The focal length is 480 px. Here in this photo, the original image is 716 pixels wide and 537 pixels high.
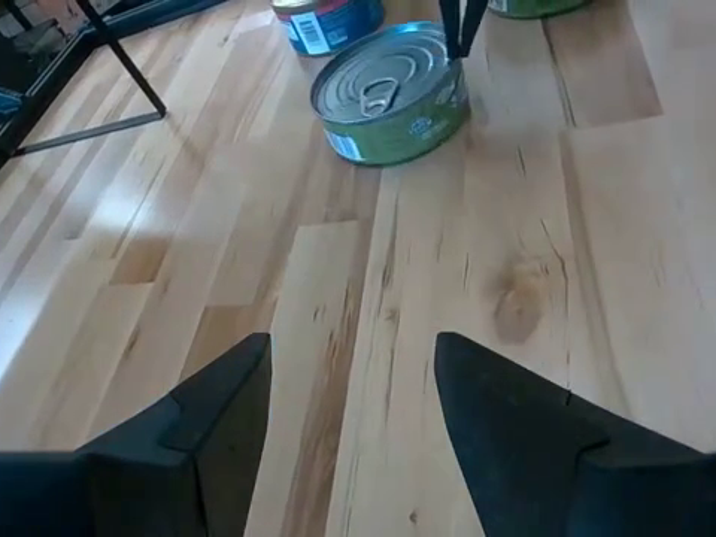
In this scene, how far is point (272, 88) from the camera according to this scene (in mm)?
365

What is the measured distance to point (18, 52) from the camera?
3.039 metres

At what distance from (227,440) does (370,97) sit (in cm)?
22.5

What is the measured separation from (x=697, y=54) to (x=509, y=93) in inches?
3.32

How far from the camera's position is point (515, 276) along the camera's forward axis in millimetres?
204

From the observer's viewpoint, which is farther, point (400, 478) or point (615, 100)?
point (615, 100)

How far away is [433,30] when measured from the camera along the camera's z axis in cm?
27.3

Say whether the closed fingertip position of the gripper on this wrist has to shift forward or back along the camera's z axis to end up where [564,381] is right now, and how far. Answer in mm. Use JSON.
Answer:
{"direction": "forward", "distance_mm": 64}

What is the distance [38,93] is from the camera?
0.502 m

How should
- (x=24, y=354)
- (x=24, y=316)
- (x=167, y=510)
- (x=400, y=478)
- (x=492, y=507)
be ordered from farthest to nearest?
1. (x=24, y=316)
2. (x=24, y=354)
3. (x=400, y=478)
4. (x=492, y=507)
5. (x=167, y=510)

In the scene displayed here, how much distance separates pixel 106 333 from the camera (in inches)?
10.30

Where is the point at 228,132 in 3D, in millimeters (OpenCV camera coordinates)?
(-95, -100, 349)

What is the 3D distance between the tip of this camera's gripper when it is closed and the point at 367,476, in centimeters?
8.4

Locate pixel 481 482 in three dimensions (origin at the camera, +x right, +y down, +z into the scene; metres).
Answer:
(0.021, 0.037, 0.086)

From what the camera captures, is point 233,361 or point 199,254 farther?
point 199,254

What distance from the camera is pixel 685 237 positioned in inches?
7.55

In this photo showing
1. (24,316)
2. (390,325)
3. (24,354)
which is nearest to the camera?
(390,325)

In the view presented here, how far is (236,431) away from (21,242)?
375mm

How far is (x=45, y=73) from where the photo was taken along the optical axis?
52.4cm

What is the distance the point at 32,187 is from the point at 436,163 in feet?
1.187

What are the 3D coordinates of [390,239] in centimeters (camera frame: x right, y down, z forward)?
(1.5, -1.4, 23.8)

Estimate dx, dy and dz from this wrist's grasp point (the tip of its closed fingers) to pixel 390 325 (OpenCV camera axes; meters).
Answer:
(0.013, 0.005, 0.099)

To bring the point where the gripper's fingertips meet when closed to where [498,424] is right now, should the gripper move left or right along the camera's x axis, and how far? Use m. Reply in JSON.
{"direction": "right", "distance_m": 0.022}

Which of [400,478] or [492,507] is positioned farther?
[400,478]

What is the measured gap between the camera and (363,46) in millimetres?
290

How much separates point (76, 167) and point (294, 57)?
0.687 feet

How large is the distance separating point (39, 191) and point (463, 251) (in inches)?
14.61
